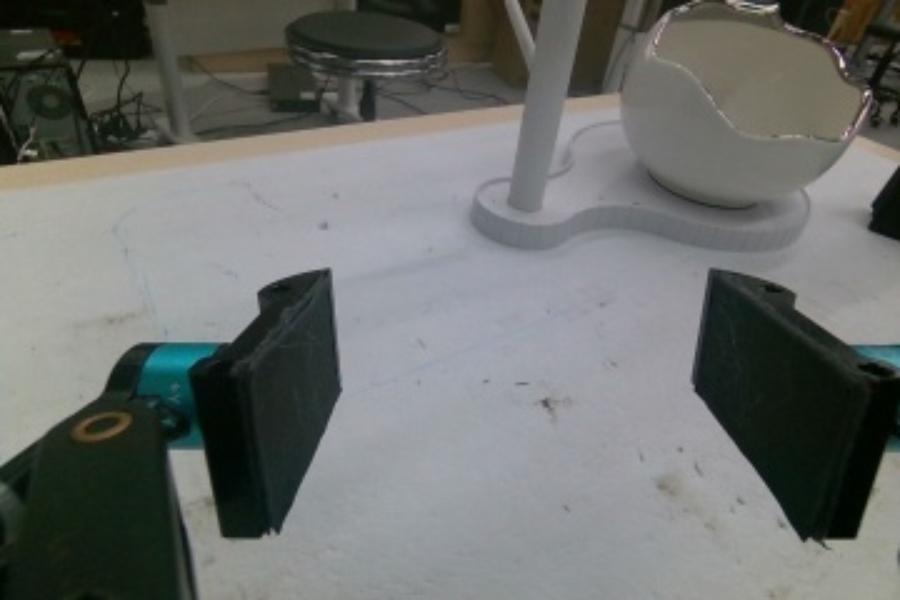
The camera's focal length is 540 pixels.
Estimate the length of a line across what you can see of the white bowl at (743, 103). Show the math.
Physical size ≈ 12.4 cm
Edge pixels: (645, 42), (824, 170)
Size in pixels = √((824 − 645)² + (170 − 42)²) = 220 px
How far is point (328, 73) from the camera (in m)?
1.003
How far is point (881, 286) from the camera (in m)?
0.319
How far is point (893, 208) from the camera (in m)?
0.364
